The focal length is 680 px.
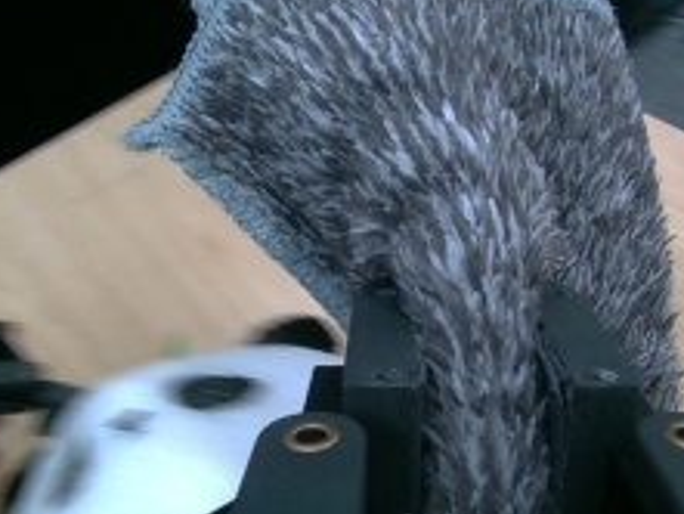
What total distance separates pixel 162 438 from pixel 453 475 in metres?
0.149

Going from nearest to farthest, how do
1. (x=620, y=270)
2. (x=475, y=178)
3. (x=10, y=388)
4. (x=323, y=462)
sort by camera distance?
(x=323, y=462) < (x=475, y=178) < (x=620, y=270) < (x=10, y=388)

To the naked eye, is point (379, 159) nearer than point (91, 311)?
Yes

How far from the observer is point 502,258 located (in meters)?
0.086

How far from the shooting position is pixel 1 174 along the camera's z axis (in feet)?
1.542

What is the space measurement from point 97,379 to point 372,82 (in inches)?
11.48

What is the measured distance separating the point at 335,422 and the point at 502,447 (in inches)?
0.85

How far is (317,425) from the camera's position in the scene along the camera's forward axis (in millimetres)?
72

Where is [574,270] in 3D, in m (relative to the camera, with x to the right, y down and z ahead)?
(0.040, 0.002, 0.111)

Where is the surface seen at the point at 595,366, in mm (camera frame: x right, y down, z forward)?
(30, 13, 76)

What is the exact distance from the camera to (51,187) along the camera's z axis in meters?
0.451

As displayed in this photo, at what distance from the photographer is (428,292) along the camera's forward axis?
86 mm

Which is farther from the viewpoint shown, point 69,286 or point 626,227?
point 69,286

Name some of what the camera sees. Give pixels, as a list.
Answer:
- panda [137,431]
- cloth [450,119]

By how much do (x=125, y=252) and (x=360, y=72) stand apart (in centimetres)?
33.1

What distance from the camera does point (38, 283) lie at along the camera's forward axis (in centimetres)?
39.6

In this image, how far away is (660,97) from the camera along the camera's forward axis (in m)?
1.373

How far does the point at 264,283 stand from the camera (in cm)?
36.6
